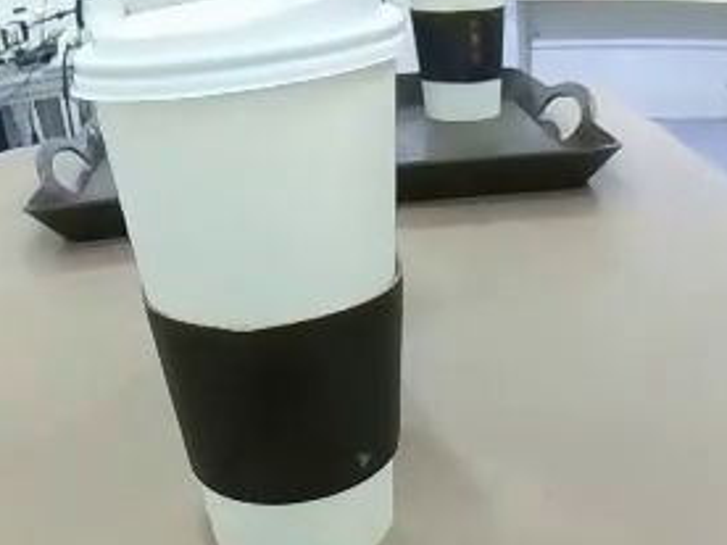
Operator: I want to know how far pixel (6, 119) is from the camera. Report lengths in cm. Roughly is fine. Just the number.
Robot: 251
Operator: The white sleeved cup at pixel (267, 296) — depth (cm)? Roughly is fine. Just the number.
Robot: 24
Operator: Tell me how much more distant pixel (391, 319) is than pixel (193, 96). Report lengths in cm. Roughly is fine. Just the number.
Robot: 6
